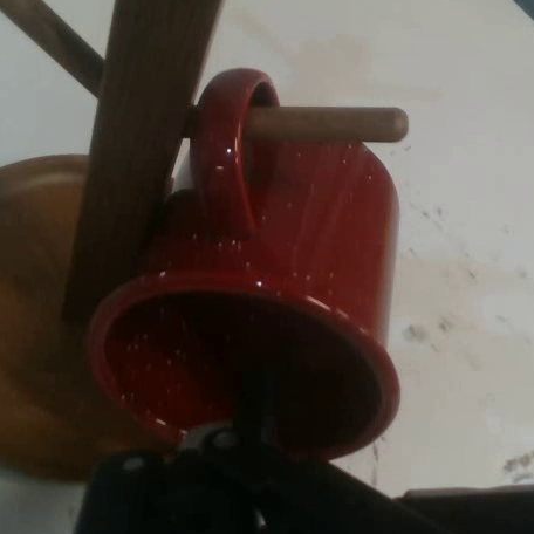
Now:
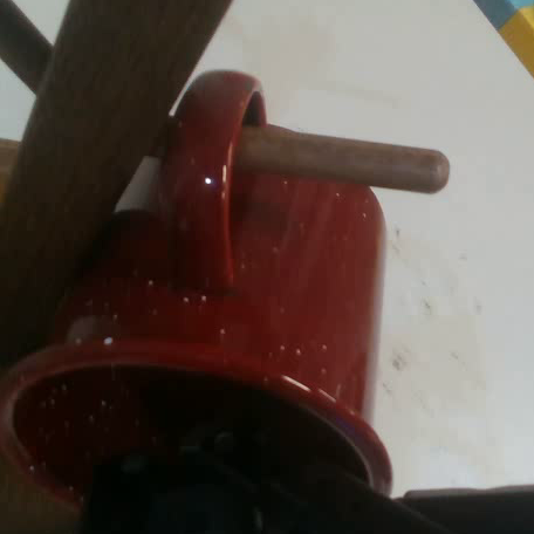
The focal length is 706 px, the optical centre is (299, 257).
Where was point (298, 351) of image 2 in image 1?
[308, 277]
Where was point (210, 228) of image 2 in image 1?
[230, 185]
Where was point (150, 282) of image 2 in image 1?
[194, 236]
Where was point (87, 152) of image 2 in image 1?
[137, 139]
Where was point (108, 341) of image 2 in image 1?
[162, 274]
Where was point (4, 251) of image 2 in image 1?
[89, 228]
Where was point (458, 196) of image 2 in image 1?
[497, 174]
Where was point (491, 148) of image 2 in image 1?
[529, 128]
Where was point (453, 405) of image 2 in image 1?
[499, 360]
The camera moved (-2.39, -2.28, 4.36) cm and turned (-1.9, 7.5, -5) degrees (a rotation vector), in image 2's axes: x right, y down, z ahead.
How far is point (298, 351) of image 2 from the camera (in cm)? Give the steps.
Same point in image 1: (308, 277)
Lens distortion: small
With the camera's turn undone = (308, 277) rotated by (1.9, -7.5, 5) degrees = (215, 250)
Disparity in y = 250 - 351 = -101 px
Pixels from centre = 250 - 257 = -7 px
Depth = (focal length * move down - pixels from centre * move ahead) / disparity = (706 * (-2.28) - (-7) * 4.36) / (-101) = (-1609.68 - (-30.52)) / (-101) = -1579.16 / (-101) = 15.6 cm
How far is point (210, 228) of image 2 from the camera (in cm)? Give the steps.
Same point in image 1: (230, 185)
Lens distortion: small
With the camera's turn undone = (230, 185) rotated by (1.9, -7.5, 5) degrees = (142, 149)
Disparity in y = 149 - 228 = -79 px
Pixels from centre = 149 - 257 = -108 px
Depth = (focal length * move down - pixels from centre * move ahead) / disparity = (706 * (-2.28) - (-108) * 4.36) / (-79) = (-1609.68 - (-470.88)) / (-79) = -1138.8 / (-79) = 14.4 cm
